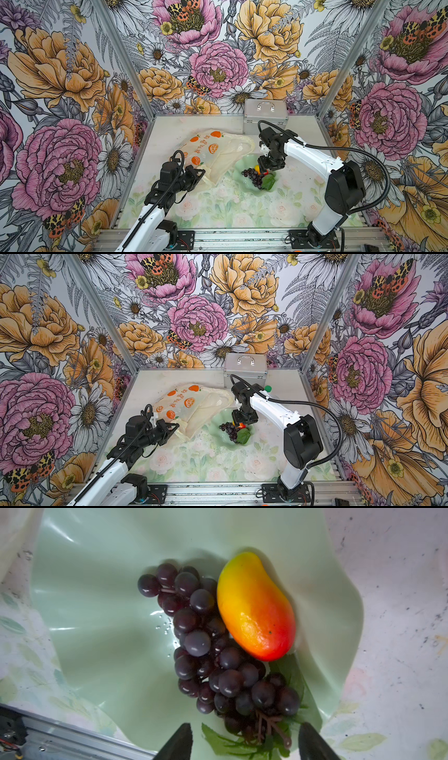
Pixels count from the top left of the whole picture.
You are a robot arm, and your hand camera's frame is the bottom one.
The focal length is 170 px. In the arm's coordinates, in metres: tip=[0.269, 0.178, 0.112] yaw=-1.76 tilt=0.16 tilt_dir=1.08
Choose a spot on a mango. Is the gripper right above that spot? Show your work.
Mango: pixel (255, 608)
Where the gripper would land: (251, 677)
Offset right in the picture ≈ 0.001 m
Offset up in the picture ≈ 0.049 m
Picture right, in the arm's axes = (cos(yaw), sin(yaw)) = (cos(-1.76), sin(-1.76)) = (-0.188, -0.982)
Picture up, in the arm's axes = (-sin(yaw), cos(yaw)) = (0.982, -0.188)
Move = offset right · picture right + offset up · picture up = 0.001 · (-0.188, -0.982) + 0.049 · (0.982, -0.188) = (0.048, -0.010) m
Goal = tip + move = (0.269, 0.178) + (0.048, -0.010) = (0.317, 0.168) m
Distance to move = √(0.048² + (-0.010)²) = 0.049 m
Lined up (within 0.02 m)? 0.049 ≥ 0.02, so no
